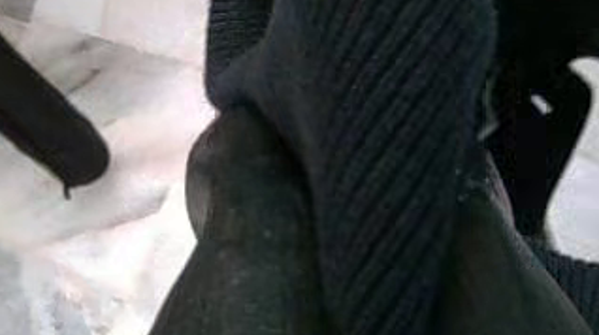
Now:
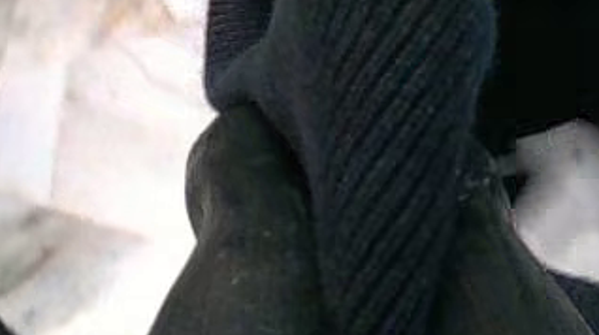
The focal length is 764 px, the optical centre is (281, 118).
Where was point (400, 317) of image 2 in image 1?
on the gripper
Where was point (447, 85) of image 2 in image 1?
on the gripper
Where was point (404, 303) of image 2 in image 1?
on the gripper
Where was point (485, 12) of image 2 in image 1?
on the gripper
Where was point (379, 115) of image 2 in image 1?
on the gripper
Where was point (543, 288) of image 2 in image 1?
on the gripper
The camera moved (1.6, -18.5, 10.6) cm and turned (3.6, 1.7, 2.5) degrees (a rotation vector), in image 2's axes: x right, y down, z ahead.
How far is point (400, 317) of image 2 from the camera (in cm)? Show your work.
Same point in image 1: it moves with the camera, so can't triangulate
Estimated depth ~ 5.6 cm
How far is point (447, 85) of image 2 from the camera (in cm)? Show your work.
Same point in image 1: it moves with the camera, so can't triangulate
Estimated depth ~ 6.0 cm
